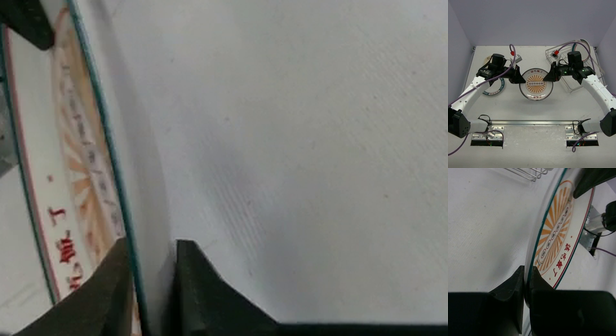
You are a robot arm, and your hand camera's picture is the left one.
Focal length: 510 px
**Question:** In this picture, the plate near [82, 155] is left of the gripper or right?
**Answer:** left

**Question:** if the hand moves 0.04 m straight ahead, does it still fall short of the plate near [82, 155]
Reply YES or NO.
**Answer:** YES

